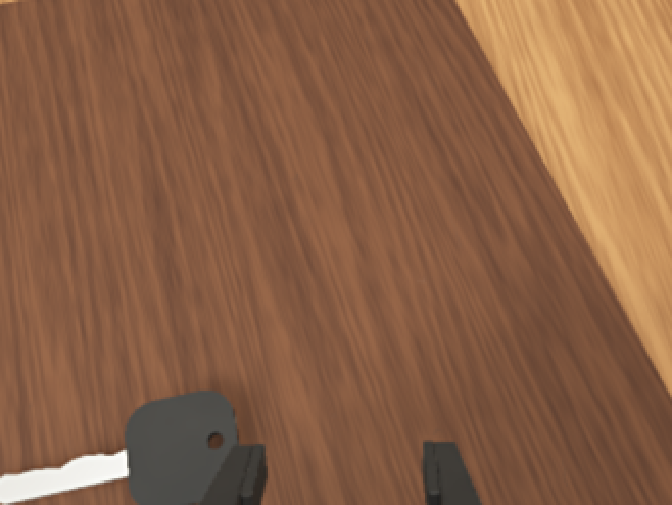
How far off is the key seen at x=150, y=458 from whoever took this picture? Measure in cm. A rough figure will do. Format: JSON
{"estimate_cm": 16}

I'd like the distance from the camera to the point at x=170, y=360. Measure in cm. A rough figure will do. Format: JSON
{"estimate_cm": 17}

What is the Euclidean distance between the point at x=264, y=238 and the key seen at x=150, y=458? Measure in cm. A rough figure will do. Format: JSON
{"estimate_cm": 7}

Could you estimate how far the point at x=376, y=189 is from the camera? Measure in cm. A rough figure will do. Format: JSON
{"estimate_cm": 20}

